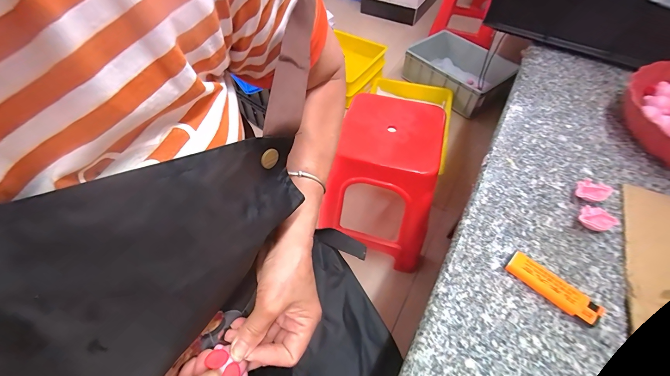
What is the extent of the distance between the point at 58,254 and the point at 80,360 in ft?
0.270

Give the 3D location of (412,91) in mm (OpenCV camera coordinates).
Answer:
(406, -503, 1474)

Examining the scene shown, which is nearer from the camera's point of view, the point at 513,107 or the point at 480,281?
the point at 480,281

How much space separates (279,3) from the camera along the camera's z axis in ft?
0.609

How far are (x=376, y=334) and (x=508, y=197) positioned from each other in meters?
0.241

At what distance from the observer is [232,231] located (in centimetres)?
18.0

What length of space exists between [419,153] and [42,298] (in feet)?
2.263

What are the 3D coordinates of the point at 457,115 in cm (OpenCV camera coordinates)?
(63.7, -37.9, 147.1)

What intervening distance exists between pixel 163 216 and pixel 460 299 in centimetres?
25.7

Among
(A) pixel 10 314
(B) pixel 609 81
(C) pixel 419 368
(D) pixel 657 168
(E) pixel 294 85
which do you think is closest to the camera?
(A) pixel 10 314

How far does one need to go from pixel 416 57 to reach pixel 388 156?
1054mm

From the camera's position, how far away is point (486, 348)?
24.4 cm

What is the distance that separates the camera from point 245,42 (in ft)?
0.597

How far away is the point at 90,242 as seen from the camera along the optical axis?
134mm

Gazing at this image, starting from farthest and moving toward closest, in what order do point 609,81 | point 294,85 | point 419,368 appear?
point 609,81, point 419,368, point 294,85

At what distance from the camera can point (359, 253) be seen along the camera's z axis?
0.417 metres

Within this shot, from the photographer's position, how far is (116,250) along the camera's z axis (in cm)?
14.2

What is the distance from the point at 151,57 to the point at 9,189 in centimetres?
8.2

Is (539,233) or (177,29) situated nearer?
(177,29)

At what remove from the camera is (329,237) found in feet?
1.323

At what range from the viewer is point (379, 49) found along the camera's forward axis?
5.102 feet

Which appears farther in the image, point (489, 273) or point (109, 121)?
point (489, 273)

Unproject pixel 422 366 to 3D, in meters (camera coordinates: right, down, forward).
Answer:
(0.073, 0.150, 0.237)
